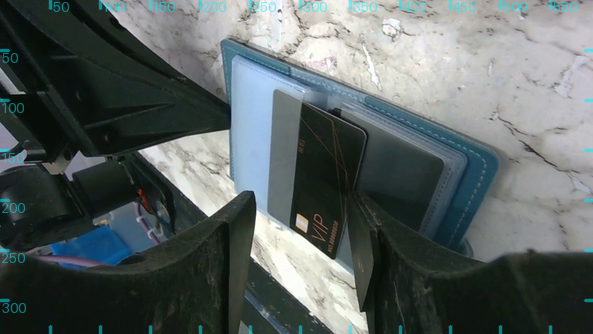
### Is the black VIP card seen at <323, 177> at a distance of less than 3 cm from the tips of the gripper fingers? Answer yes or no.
yes

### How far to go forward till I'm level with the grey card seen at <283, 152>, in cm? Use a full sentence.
The forward offset of the grey card seen at <283, 152> from the gripper's fingertips along the approach axis is 3.3 cm.

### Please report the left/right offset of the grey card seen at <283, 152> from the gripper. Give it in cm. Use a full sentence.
The side offset from the fingertips to the grey card seen at <283, 152> works out to 1.1 cm left.

